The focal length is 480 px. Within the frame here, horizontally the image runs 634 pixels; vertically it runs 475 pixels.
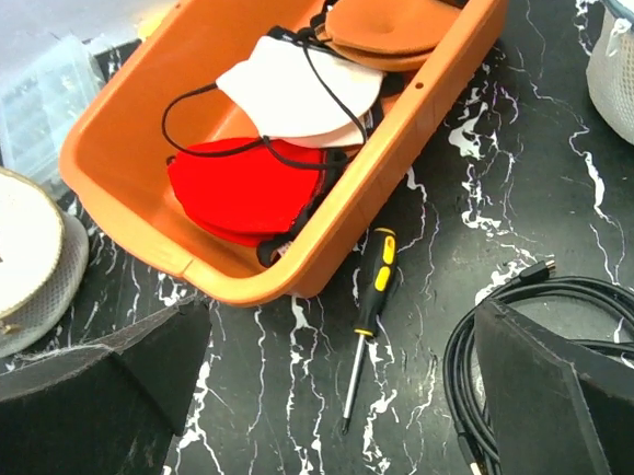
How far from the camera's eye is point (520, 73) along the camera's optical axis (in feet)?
1.345

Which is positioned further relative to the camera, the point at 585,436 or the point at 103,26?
the point at 103,26

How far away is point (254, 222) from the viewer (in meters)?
0.370

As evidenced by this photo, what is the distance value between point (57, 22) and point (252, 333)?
534 mm

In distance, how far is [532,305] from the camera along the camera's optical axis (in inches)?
12.85

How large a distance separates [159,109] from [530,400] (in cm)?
44.7

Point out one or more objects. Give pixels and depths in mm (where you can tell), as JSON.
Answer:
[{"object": "screwdriver", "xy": [371, 302], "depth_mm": 358}, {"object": "coiled black cable", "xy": [599, 313]}]

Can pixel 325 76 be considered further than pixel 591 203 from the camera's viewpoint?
Yes

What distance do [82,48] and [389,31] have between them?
16.16 inches

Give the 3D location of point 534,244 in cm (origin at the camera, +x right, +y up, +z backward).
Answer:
(16.5, -0.5, -34.4)

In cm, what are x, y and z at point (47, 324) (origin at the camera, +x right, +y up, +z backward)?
(-26.3, -8.6, -48.9)

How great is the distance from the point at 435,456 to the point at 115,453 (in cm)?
27.1

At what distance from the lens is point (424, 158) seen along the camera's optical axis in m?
0.414

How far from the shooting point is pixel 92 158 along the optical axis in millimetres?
438

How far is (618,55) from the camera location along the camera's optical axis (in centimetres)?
28.2

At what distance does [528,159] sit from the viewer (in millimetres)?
374

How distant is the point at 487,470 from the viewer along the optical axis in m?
0.289

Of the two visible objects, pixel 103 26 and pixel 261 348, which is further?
pixel 103 26
